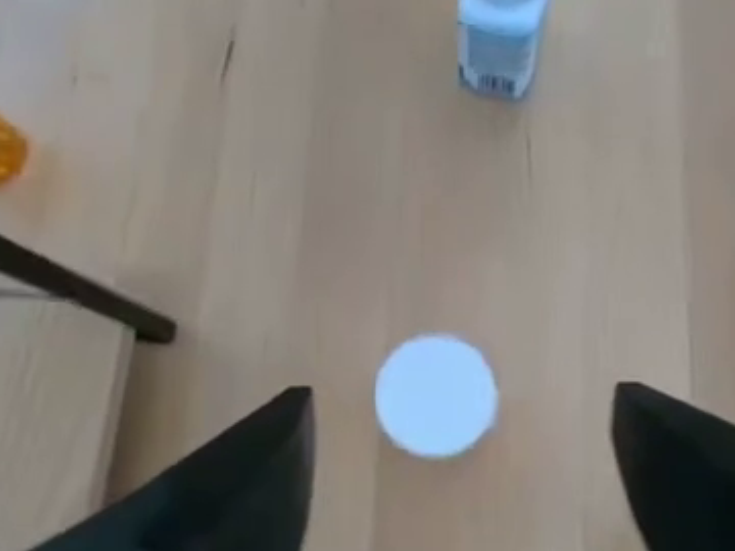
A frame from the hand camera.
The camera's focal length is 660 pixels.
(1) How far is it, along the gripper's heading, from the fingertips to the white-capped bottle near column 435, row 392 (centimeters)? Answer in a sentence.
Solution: The fingertips would come level with the white-capped bottle near column 435, row 392 after a forward move of 12.1cm.
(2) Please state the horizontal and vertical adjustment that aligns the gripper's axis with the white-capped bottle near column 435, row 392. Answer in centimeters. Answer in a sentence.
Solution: The in-plane displacement from the gripper axis to the white-capped bottle near column 435, row 392 amounts to 0.1cm left and 5.8cm down.
